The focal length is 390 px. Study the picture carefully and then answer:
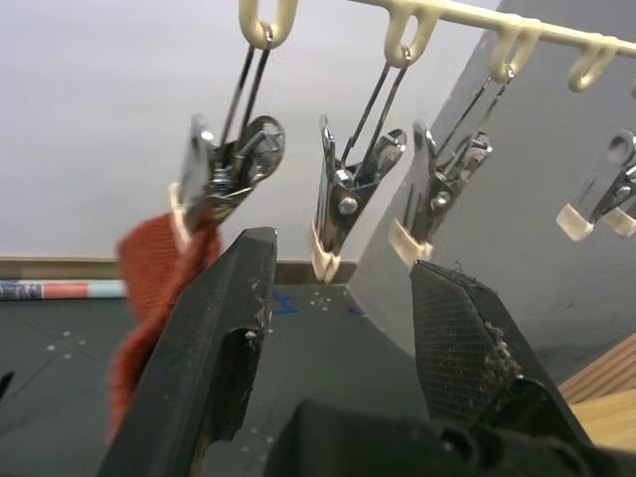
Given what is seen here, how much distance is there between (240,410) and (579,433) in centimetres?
5.3

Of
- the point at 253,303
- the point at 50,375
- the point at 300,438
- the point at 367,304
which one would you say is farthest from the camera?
the point at 367,304

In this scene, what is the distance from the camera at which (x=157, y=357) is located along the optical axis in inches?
2.38

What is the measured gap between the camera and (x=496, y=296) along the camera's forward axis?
0.260ft

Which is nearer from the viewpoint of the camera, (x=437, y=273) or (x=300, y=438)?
(x=300, y=438)

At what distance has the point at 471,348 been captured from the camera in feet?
0.236

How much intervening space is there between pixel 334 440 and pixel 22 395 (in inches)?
28.26

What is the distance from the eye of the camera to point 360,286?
95.5cm

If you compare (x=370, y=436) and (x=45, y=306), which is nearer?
(x=370, y=436)

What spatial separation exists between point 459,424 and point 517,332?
0.065 feet

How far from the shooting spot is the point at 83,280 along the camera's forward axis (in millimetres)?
722

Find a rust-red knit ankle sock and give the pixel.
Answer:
(150, 288)

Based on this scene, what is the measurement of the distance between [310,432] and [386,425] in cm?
1.1

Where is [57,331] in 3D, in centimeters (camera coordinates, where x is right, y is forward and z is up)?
(-44.9, 66.3, -15.6)

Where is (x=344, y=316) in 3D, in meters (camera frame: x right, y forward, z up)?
(0.058, 0.917, -0.179)

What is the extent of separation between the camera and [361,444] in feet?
0.150

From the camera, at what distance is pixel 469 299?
78 millimetres

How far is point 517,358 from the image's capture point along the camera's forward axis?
6.5cm
